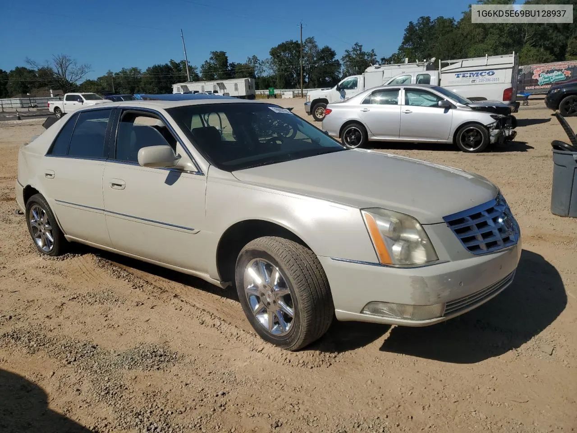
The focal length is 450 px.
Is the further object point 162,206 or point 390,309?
point 162,206

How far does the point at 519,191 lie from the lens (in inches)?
269

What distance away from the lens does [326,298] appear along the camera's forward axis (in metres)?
2.73

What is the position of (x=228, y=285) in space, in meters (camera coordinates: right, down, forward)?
(-0.46, 0.53, 3.47)

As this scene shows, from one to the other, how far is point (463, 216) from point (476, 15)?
72.5 m

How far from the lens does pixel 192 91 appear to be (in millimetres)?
45500

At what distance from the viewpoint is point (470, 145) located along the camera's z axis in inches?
419

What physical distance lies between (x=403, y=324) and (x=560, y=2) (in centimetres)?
8038

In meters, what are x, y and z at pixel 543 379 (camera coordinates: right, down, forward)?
(1.49, 0.95, 2.64)

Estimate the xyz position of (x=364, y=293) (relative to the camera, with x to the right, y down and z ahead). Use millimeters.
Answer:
(435, 440, 2572)

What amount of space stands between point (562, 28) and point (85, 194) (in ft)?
264

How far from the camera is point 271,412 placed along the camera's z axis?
8.07 feet

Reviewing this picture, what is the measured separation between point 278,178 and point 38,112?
1806 inches

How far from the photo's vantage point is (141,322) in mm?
3484

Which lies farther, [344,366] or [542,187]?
[542,187]

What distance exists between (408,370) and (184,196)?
1941mm

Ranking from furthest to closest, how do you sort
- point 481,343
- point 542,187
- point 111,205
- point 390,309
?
point 542,187, point 111,205, point 481,343, point 390,309

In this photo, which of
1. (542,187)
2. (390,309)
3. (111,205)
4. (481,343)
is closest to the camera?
(390,309)

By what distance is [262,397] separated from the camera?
2.58 m

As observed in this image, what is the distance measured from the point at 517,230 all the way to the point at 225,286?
6.91ft

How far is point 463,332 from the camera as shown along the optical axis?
3.15 meters

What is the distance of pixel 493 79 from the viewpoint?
50.2ft

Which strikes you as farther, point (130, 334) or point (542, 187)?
point (542, 187)
